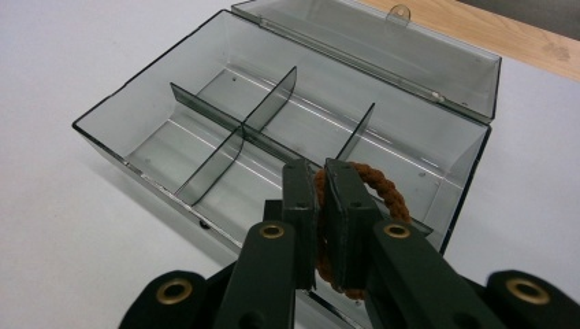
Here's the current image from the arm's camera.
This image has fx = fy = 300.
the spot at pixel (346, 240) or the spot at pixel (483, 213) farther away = the spot at pixel (483, 213)
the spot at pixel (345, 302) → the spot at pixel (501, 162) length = 14 cm
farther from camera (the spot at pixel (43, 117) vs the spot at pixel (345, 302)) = the spot at pixel (43, 117)
